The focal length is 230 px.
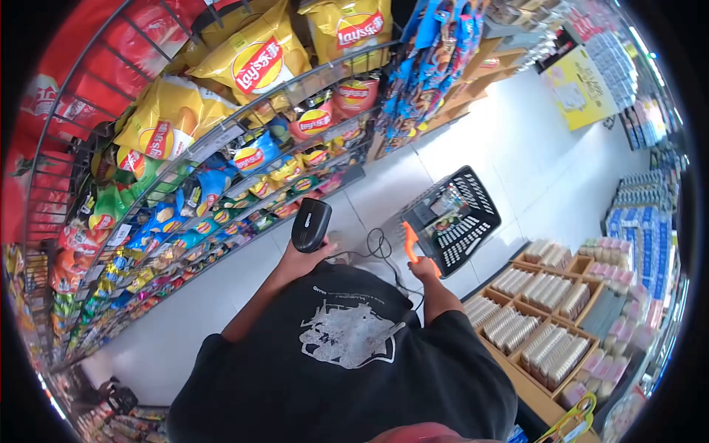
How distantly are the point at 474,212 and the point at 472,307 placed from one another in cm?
64.0

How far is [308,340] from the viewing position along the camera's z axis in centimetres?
27.1

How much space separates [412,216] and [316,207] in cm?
112.2

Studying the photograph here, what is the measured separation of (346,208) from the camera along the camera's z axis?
147.6 cm

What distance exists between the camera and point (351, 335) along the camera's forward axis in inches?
12.00

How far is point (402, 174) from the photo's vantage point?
1.518 m

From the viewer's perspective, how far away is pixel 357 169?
57.09 inches

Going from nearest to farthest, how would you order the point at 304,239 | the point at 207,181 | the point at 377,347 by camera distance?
the point at 377,347 → the point at 304,239 → the point at 207,181

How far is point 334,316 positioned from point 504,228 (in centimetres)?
175.8

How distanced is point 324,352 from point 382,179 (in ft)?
4.384

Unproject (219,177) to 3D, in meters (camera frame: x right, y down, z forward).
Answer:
(-0.342, -0.114, 0.531)

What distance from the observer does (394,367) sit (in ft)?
0.756

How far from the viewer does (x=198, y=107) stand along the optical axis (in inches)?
10.19

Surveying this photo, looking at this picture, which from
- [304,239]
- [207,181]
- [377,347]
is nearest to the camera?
[377,347]

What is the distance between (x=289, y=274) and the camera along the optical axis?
434 millimetres

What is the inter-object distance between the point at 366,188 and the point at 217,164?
41.08 inches

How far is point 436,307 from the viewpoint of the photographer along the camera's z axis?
1.600 feet

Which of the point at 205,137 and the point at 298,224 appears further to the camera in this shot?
the point at 298,224

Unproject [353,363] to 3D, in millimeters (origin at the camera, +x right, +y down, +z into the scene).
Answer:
(9, 182, 248)

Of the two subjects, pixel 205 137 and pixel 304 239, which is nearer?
pixel 205 137

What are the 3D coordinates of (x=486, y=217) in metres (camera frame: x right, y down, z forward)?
(0.780, -0.014, 1.096)

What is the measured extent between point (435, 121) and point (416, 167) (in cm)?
37.0

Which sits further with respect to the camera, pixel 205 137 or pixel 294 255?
pixel 294 255
